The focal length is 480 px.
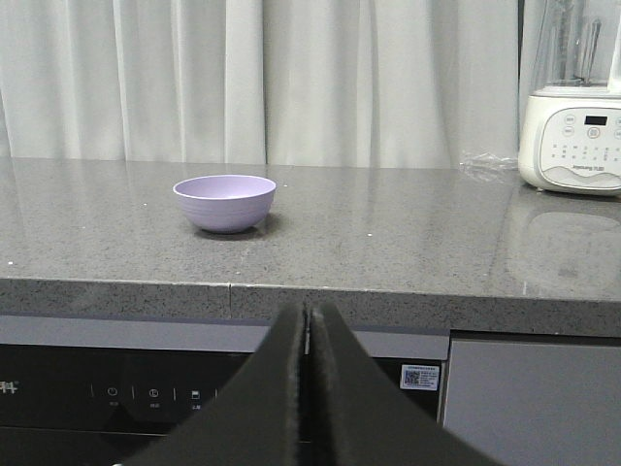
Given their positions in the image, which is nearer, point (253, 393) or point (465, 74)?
point (253, 393)

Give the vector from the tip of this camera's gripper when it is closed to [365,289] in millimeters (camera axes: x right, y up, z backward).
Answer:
(54, -40, -357)

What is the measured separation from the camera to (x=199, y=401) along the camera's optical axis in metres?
0.549

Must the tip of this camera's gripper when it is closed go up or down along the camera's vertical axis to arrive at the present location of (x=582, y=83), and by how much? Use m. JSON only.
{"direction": "up", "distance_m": 0.267}

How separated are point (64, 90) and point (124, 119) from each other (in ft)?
0.512

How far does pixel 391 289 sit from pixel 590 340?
0.685 ft

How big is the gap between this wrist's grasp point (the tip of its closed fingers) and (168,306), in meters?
0.406

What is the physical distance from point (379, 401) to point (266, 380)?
1.9cm

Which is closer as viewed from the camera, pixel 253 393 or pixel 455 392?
pixel 253 393

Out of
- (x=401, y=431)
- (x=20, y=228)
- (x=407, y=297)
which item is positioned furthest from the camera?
(x=20, y=228)

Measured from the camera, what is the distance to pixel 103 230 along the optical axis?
64.0cm

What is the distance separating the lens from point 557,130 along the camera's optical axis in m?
0.803

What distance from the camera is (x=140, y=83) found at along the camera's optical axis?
106.9cm

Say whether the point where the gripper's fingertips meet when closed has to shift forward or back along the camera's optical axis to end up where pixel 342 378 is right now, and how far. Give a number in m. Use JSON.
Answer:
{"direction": "back", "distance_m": 0.037}

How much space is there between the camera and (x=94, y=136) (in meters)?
1.116

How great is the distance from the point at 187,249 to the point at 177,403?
17.5 centimetres

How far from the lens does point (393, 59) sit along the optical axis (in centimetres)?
103.5

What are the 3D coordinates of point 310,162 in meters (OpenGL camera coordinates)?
(0.001, 0.128, -1.101)

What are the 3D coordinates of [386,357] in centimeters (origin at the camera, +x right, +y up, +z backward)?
(8.2, -15.0, -52.2)

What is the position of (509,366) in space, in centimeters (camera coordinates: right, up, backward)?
(20.7, -15.4, -50.8)

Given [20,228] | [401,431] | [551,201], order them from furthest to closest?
[551,201], [20,228], [401,431]

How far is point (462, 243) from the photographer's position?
1.997 feet

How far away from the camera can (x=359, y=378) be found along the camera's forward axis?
0.083 m

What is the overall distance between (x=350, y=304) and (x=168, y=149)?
774mm

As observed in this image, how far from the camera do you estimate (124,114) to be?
1.083 m

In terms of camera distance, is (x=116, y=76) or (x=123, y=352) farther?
(x=116, y=76)

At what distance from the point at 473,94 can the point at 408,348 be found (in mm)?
727
